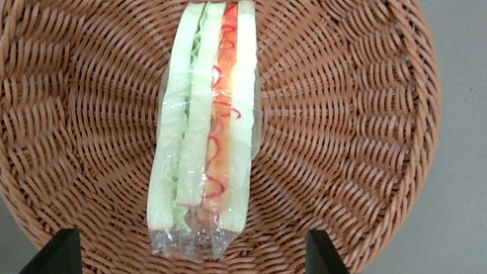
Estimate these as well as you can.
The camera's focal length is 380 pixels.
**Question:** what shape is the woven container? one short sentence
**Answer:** It's round with a raised rim.

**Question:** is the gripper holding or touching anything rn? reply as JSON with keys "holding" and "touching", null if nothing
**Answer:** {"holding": null, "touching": null}

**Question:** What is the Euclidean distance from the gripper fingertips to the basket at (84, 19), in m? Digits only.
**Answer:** 0.181

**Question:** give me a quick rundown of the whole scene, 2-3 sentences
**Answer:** A wrapped sandwich lies in a round brown wicker basket, seen from above. The basket sits on a plain grey surface. Two dark gripper fingertips show at the bottom edge of the frame, open and empty.

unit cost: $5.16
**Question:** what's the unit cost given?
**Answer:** $5.16

